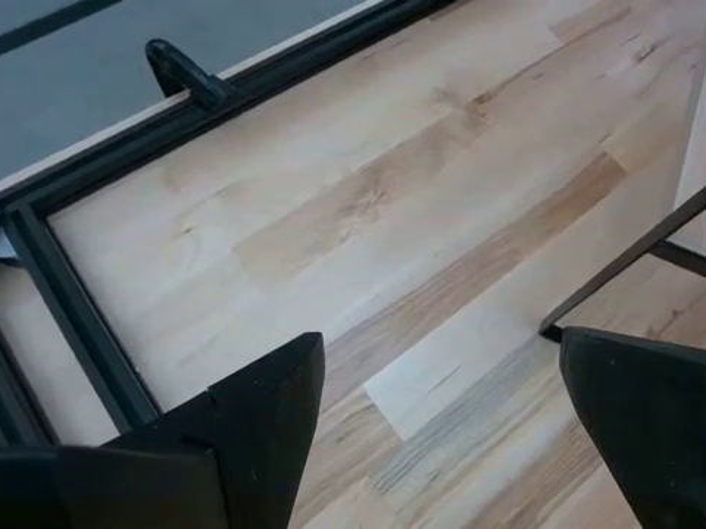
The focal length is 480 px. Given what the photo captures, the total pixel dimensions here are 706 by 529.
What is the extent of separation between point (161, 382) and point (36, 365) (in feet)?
0.236

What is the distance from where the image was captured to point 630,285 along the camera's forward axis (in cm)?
32.7

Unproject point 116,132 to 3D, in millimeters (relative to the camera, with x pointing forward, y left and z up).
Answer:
(348, 164, 92)

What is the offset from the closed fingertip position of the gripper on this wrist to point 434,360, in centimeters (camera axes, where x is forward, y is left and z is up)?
(19.8, -3.3, -4.3)

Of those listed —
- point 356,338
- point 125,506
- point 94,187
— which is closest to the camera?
point 125,506

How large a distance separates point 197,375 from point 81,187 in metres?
0.153

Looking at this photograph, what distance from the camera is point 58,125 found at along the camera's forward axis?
1.306 meters

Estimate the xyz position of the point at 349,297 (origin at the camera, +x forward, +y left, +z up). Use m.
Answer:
(0.320, 0.002, -0.022)

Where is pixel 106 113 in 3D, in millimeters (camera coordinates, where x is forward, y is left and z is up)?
(1322, 648, 399)

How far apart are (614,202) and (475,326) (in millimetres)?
155

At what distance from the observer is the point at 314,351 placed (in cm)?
9.9

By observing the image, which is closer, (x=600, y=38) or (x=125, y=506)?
(x=125, y=506)

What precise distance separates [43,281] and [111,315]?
41mm

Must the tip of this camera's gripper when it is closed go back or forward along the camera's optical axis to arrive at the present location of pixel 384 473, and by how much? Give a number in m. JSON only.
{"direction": "forward", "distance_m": 0.171}

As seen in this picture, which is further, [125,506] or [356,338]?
[356,338]

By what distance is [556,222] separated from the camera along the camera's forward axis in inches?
13.60

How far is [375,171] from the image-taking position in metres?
0.357

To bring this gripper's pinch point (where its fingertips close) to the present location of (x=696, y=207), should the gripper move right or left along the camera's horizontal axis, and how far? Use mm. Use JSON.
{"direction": "right", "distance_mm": 106}

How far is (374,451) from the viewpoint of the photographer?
0.283m

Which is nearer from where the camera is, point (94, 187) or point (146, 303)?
point (146, 303)

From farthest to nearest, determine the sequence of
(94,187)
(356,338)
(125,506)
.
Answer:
(94,187) → (356,338) → (125,506)

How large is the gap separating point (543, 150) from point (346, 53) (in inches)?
7.04

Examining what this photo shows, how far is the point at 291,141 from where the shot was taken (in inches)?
14.30

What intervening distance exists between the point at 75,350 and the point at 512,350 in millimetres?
265

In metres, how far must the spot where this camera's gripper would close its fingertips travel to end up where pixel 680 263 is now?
0.146

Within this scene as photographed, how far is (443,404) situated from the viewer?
295 millimetres

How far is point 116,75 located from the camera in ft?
4.490
